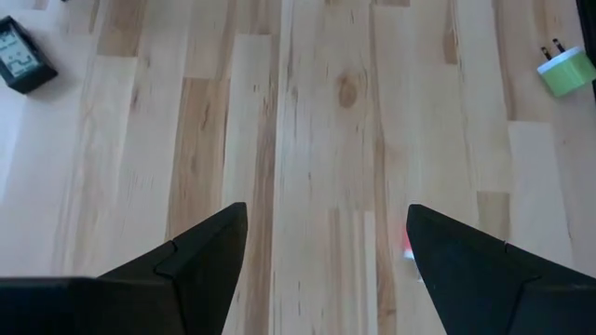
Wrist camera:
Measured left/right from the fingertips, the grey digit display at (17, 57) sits twenty-six centimetres to the left.
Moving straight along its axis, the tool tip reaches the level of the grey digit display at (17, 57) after eighteen centimetres.
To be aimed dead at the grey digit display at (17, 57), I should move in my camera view up.
